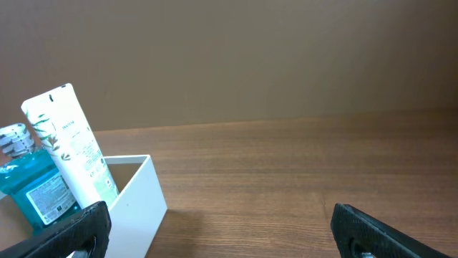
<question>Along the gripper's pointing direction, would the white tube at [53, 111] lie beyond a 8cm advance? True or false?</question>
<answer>True</answer>
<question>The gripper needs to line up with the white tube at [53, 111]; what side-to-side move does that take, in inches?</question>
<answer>Left: 7.6in</answer>
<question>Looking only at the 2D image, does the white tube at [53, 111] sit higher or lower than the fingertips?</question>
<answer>Higher</answer>
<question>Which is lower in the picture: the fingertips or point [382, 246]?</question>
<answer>Point [382, 246]</answer>
